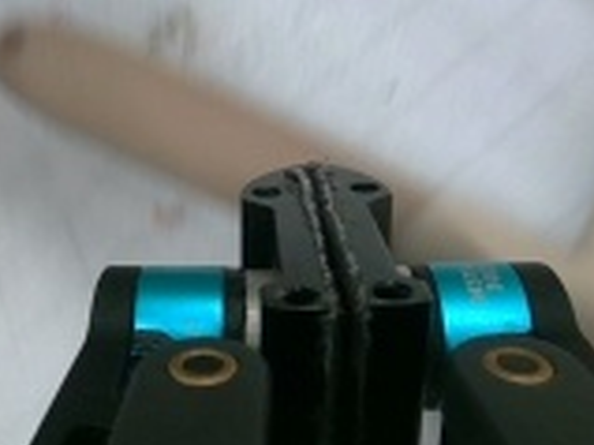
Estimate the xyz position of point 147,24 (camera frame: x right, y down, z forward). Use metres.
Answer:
(-0.040, -0.053, 0.213)

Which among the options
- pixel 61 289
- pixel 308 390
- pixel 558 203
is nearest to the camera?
pixel 308 390

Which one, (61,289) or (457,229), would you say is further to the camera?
(61,289)

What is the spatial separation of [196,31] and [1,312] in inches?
3.31

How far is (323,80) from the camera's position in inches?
6.84

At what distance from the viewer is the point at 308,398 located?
76 mm

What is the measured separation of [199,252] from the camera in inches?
6.63

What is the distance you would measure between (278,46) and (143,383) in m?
0.131

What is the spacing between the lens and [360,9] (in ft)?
0.585

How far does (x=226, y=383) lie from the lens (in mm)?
66

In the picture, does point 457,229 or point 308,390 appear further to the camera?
point 457,229

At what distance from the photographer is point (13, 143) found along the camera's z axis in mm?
219

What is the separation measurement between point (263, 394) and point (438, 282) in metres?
0.027

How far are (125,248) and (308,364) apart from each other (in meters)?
0.111

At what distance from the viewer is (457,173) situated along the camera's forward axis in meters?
0.148

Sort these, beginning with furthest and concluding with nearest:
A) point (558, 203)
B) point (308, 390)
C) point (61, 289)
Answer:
point (61, 289), point (558, 203), point (308, 390)

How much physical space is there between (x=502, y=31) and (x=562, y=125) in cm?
2.5

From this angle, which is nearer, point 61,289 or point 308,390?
point 308,390

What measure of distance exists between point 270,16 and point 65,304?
0.082m

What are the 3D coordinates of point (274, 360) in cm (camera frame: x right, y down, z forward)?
(-0.2, 1.3, 7.6)

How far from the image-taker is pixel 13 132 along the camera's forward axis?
221mm

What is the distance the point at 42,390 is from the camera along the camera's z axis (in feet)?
0.563

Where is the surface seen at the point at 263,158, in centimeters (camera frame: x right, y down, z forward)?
(-0.7, -1.2, 15.7)
